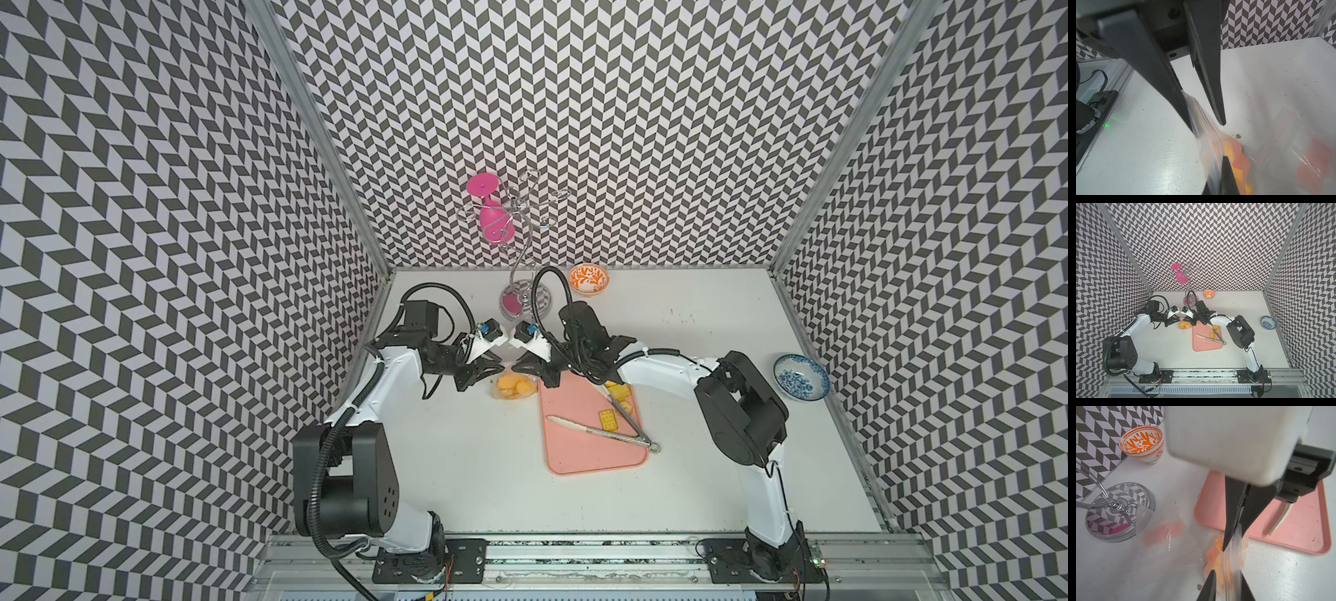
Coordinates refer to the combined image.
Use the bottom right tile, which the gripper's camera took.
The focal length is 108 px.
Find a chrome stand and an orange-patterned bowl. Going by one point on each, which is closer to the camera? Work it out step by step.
Chrome stand: pixel (1119, 510), depth: about 26.5 cm
Orange-patterned bowl: pixel (1142, 445), depth: about 34.8 cm
Depths: 26.5 < 34.8
Answer: chrome stand
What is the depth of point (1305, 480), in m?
0.10
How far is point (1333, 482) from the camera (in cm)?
29.3
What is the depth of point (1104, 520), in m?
0.26
